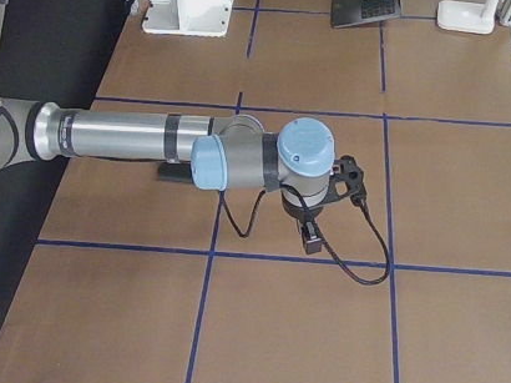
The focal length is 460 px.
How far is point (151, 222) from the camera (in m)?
1.06
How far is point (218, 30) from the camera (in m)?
1.41
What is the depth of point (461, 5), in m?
1.47
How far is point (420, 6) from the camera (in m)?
1.50
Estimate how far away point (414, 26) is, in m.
1.44
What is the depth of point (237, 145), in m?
0.62
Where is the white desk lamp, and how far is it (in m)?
(456, 16), 1.438 m
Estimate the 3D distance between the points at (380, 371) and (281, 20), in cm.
100.8
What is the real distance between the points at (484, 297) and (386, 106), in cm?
52.7
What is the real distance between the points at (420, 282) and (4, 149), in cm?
81.5
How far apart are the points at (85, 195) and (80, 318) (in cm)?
28.8
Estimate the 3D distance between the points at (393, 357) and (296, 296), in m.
0.22
